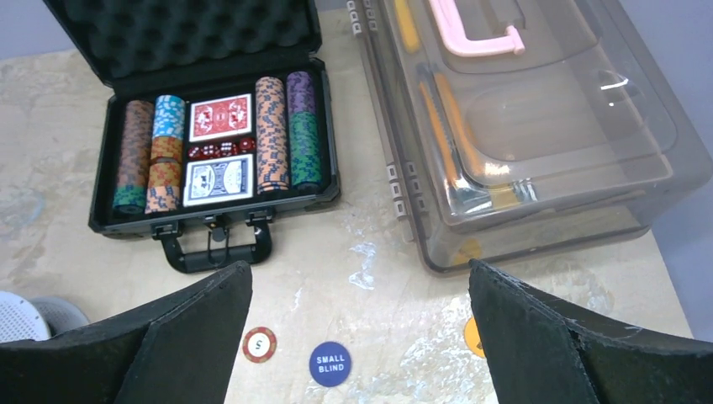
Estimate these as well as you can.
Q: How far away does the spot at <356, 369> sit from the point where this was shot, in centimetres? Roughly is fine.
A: 41 cm
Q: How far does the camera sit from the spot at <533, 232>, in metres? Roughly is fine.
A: 0.29 m
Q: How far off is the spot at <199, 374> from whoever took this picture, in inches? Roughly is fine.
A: 4 in
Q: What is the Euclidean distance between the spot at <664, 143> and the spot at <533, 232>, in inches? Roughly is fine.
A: 4 in
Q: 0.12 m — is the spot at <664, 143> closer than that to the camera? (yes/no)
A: No
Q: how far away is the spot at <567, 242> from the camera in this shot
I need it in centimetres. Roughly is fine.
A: 31 cm
